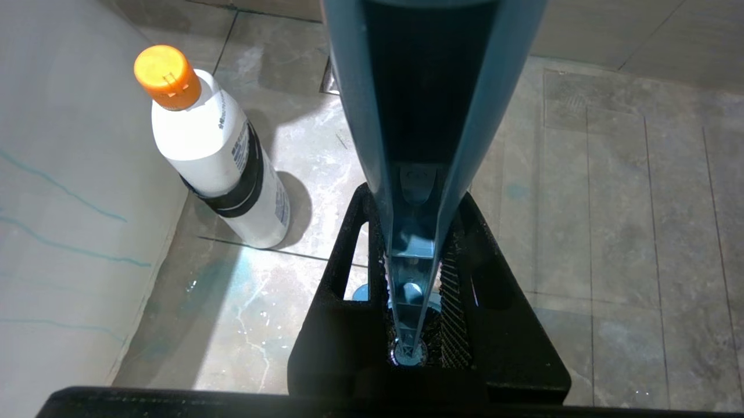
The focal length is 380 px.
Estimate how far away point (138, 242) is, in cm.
40.2
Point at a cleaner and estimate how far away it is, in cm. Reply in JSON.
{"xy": [207, 143], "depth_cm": 25.8}
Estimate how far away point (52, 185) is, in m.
0.290
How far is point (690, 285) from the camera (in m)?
0.455
